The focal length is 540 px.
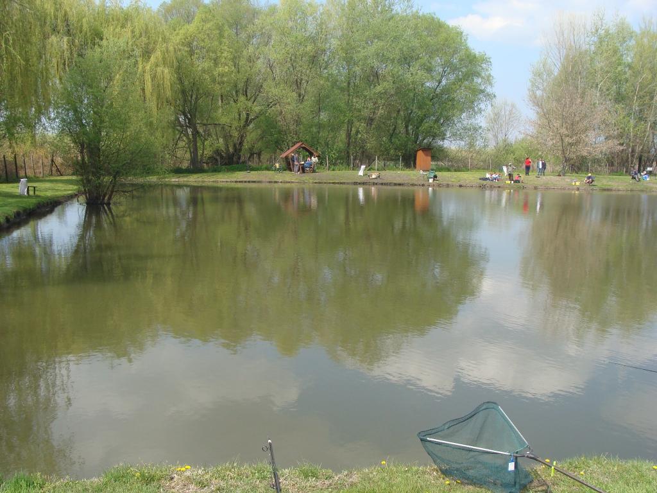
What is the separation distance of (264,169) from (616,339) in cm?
4084

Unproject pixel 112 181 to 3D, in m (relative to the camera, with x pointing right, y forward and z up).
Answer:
(-8.90, 22.45, 2.68)

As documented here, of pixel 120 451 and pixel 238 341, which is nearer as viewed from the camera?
pixel 120 451

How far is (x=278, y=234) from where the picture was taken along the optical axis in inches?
631

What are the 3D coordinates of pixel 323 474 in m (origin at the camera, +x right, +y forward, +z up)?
(-0.04, 4.16, -1.74)

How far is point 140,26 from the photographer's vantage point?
33031 mm

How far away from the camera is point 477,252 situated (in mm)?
13852

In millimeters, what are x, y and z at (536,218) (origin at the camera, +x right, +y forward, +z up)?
(8010, 20953, 1074)

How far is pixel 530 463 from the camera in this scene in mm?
4516

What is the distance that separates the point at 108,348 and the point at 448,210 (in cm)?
1829

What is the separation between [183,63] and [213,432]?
38.1 m

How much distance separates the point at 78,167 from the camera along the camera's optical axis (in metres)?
21.3

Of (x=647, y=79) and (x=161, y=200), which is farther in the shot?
(x=647, y=79)

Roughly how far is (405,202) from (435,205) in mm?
1899

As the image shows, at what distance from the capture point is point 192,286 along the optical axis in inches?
399

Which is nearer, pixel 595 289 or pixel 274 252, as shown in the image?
pixel 595 289

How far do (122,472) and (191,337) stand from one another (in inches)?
136

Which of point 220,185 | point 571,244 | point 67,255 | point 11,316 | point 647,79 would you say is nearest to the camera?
point 11,316

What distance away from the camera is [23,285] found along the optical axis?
10008 millimetres

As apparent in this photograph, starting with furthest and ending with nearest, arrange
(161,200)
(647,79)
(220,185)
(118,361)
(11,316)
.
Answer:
(647,79) → (220,185) → (161,200) → (11,316) → (118,361)

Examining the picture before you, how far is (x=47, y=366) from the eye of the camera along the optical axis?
651 centimetres

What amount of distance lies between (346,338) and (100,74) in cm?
1725

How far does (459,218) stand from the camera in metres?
20.4
